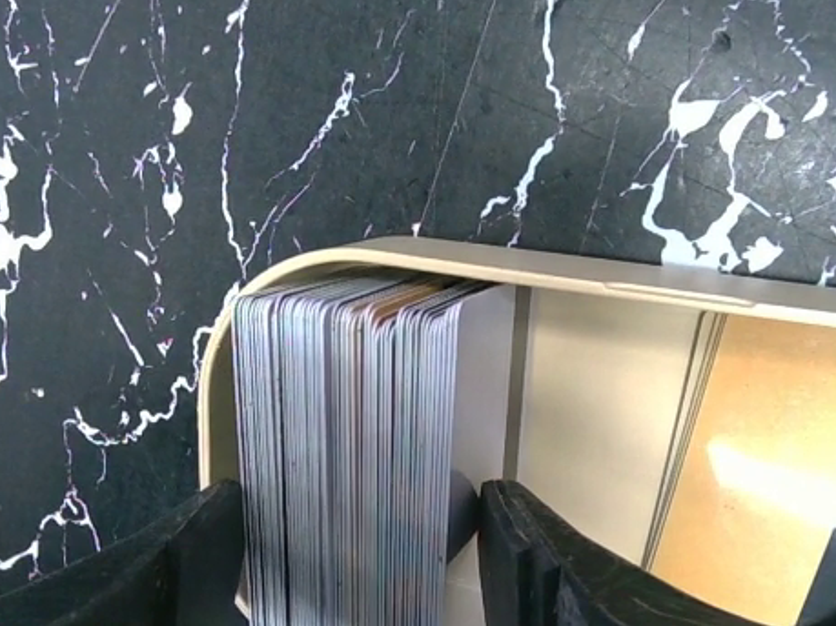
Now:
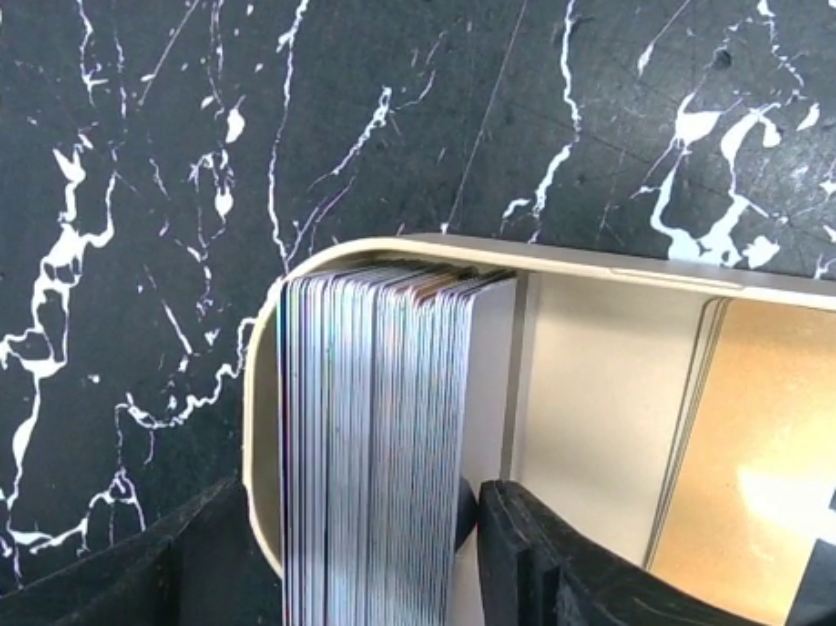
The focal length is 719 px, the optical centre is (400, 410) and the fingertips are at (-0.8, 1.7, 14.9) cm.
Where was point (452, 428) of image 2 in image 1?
[421, 457]
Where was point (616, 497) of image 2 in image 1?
[614, 501]
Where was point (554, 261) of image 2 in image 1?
[541, 272]
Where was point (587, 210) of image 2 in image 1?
[573, 208]
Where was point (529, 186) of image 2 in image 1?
[508, 183]
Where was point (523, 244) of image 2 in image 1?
[502, 249]
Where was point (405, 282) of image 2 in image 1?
[373, 300]
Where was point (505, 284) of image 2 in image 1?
[485, 293]
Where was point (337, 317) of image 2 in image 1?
[289, 342]
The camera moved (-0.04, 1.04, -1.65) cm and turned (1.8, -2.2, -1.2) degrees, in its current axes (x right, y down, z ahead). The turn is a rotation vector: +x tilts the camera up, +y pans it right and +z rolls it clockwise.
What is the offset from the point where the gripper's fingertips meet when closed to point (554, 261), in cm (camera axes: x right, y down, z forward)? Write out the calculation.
Match in image 1: (541, 272)
Lens distortion: small
Without the rotation = (541, 272) rotated by (-1.8, 2.2, 1.2) degrees = (572, 298)
Disparity in y = 298 - 261 = 37 px
Pixels from centre = 298 - 410 = -112 px
Depth = (focal length · move down - pixels from centre · move ahead) / disparity = (719 · 1.04 - (-112) · (-1.65)) / 37 = (747.76 - 184.8) / 37 = 562.96 / 37 = 15.2 cm
Right of the camera = (x - centre x) · depth / focal length = (554 - 400) · 15.2 / 719 = 3.3 cm
Down from the camera = (y - centre y) · depth / focal length = (261 - 410) · 15.2 / 719 = -3.1 cm
Offset = (right, down, depth) - fingertips = (3.3, -3.1, 15.2) - (-0.8, 1.7, 14.9) = (4.1, -4.8, 0.3) cm
Between the fingers? no
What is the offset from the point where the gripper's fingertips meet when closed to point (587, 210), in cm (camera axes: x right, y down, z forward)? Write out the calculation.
Match in image 1: (573, 208)
Lens distortion: small
Without the rotation = (573, 208) rotated by (-1.8, 2.2, 1.2) degrees = (605, 234)
Disparity in y = 234 - 210 = 24 px
Pixels from centre = 234 - 410 = -176 px
Depth = (focal length · move down - pixels from centre · move ahead) / disparity = (719 · 1.04 - (-176) · (-1.65)) / 24 = (747.76 - 290.4) / 24 = 457.36 / 24 = 19.1 cm
Right of the camera = (x - centre x) · depth / focal length = (587 - 400) · 19.1 / 719 = 5.0 cm
Down from the camera = (y - centre y) · depth / focal length = (210 - 410) · 19.1 / 719 = -5.3 cm
Offset = (right, down, depth) - fingertips = (5.0, -5.3, 19.1) - (-0.8, 1.7, 14.9) = (5.8, -7.0, 4.2) cm
Between the fingers? no
